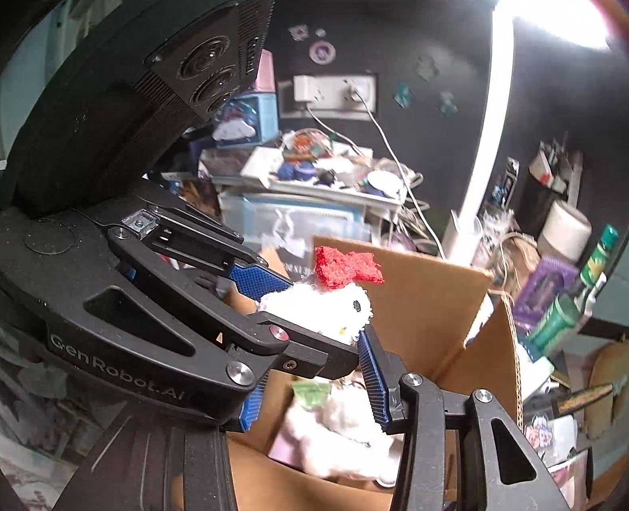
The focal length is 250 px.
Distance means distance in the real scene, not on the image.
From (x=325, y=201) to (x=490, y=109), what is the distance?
26.2cm

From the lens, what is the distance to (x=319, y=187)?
0.339 meters

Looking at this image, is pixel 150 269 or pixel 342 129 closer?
pixel 150 269

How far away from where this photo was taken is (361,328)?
0.109 meters

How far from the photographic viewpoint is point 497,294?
1.134ft

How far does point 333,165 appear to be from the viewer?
1.221ft

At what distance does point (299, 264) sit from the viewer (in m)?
0.344

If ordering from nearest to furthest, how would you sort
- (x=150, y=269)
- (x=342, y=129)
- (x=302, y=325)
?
(x=150, y=269), (x=302, y=325), (x=342, y=129)

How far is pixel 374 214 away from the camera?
0.341m

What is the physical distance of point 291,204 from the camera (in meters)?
0.362

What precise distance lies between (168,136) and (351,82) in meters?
0.445

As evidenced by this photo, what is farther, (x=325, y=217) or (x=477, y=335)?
(x=325, y=217)

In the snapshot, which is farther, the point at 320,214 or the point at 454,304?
the point at 320,214

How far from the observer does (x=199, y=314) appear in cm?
6.3

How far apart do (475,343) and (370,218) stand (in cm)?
23.1

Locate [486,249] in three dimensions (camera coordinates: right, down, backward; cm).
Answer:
(31.0, -1.5, -36.6)

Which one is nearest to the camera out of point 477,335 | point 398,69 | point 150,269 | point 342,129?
point 150,269

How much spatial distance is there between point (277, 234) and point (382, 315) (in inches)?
7.96

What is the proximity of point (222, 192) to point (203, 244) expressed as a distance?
14.09 inches

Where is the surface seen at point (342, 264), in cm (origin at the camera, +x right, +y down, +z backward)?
(1.3, 0.4, -11.4)

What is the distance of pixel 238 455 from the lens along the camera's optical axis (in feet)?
0.379

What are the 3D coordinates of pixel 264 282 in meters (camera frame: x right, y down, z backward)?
(-0.027, 0.014, -0.129)

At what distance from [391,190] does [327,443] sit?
0.947 ft
